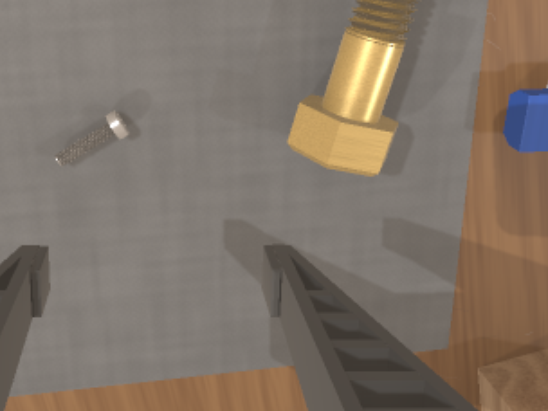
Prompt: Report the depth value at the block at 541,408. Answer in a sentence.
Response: Its depth is about 31.8 centimeters.

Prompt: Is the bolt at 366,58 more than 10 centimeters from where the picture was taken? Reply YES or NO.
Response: YES

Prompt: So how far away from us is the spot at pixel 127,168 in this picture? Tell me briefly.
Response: Somewhere near 26.5 centimeters.

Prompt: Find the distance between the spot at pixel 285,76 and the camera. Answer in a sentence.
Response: It's roughly 26.6 centimeters from the lens.

